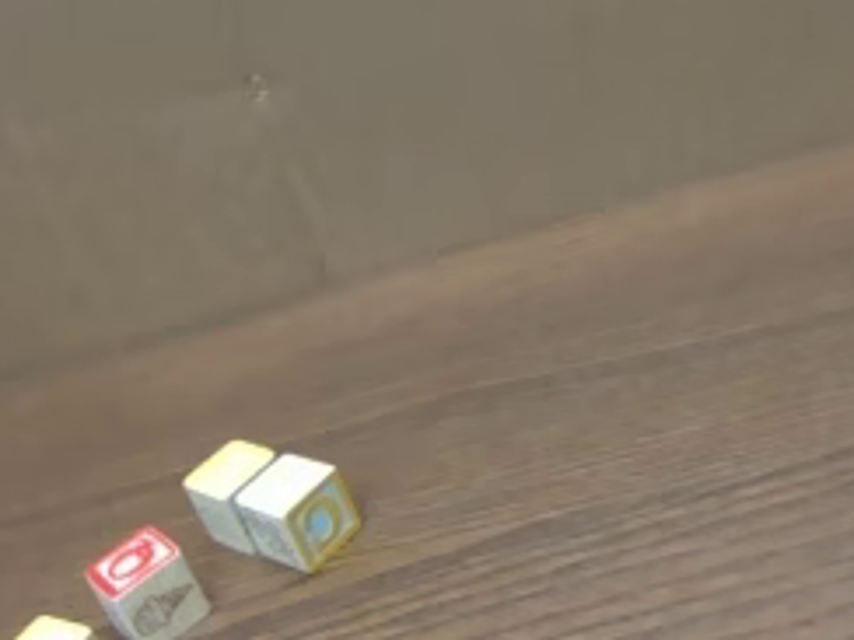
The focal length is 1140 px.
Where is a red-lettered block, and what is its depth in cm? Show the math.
Position in the image: (152, 599)
Opposite edges: (116, 546), (178, 631)
Size in the image = √((178 − 116)² + (631 − 546)²) = 105 px
Real size ≈ 3.9 cm
Distance from the camera = focal length × real size ÷ size in the image = 1140 × 3.9 ÷ 105 = 42.3 cm
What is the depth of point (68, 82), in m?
0.617
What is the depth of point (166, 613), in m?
0.412
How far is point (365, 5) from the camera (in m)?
0.581
